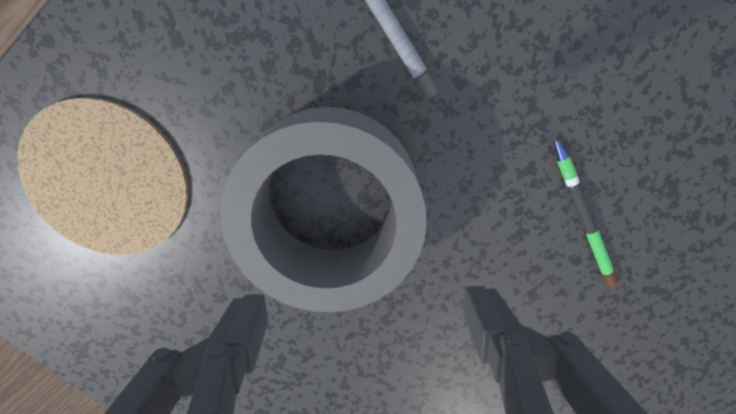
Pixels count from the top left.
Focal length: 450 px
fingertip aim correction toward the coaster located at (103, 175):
Left by 15 centimeters, up by 1 centimeter.
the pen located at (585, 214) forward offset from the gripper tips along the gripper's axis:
12 centimeters.
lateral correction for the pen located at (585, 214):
Right.
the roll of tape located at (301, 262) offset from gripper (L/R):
Left by 4 centimeters.
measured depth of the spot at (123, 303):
31 centimeters.
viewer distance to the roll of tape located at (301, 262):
27 centimeters.
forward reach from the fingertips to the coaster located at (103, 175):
13 centimeters.
